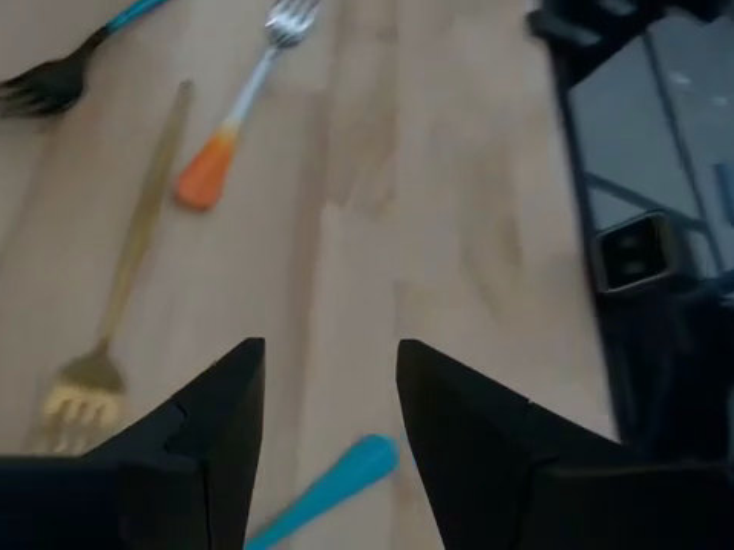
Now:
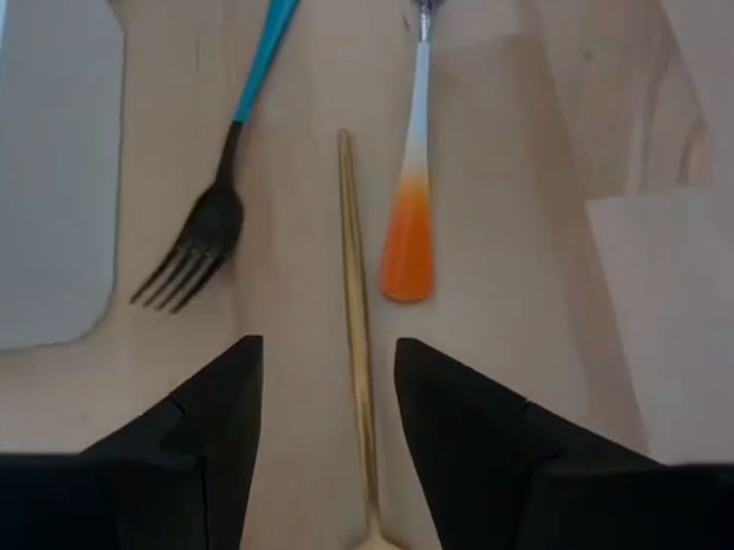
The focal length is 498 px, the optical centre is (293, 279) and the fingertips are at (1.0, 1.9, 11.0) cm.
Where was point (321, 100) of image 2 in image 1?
[181, 53]
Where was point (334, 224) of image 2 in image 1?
[156, 135]
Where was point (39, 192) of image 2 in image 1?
out of view
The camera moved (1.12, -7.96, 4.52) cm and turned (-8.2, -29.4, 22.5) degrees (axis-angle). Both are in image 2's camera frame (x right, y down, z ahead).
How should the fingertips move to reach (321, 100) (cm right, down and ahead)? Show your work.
Match in image 1: (181, 53)
Lens distortion: small
Corrected for the turn = (181, 53) rotated by (8.2, 29.4, -22.5) degrees = (339, -17)
Disparity in y = -17 - 100 = -117 px
Pixels from centre = -17 - 279 = -296 px
Depth = (focal length × move down - pixels from centre × move ahead) / disparity = (498 × (-7.96) - (-296) × 4.52) / (-117) = (-3964.08 - (-1337.92)) / (-117) = -2626.16 / (-117) = 22.4 cm
Right of the camera = (x - centre x) × depth / focal length = (321 - 293) × 22.4 / 498 = 1.3 cm
Down from the camera = (y - centre y) × depth / focal length = (100 - 279) × 22.4 / 498 = -8.1 cm
From the fingertips = (right, down, depth) - fingertips = (1.3, -8.1, 22.4) - (1.0, 1.9, 11.0) = (0.3, -10.0, 11.4) cm
Would the fingertips close on that exact spot? no
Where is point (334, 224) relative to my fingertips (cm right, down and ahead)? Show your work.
Match in image 1: (156, 135)
Lens distortion: small
Corrected for the turn = (156, 135) rotated by (8.2, 29.4, -22.5) degrees = (350, 76)
Disparity in y = 76 - 224 = -148 px
Pixels from centre = 76 - 279 = -203 px
Depth = (focal length × move down - pixels from centre × move ahead) / disparity = (498 × (-7.96) - (-203) × 4.52) / (-148) = (-3964.08 - (-917.56)) / (-148) = -3046.52 / (-148) = 20.6 cm
Right of the camera = (x - centre x) × depth / focal length = (334 - 293) × 20.6 / 498 = 1.7 cm
Down from the camera = (y - centre y) × depth / focal length = (224 - 279) × 20.6 / 498 = -2.3 cm
From the fingertips = (right, down, depth) - fingertips = (1.7, -2.3, 20.6) - (1.0, 1.9, 11.0) = (0.7, -4.2, 9.6) cm
Would the fingertips close on that exact spot? no
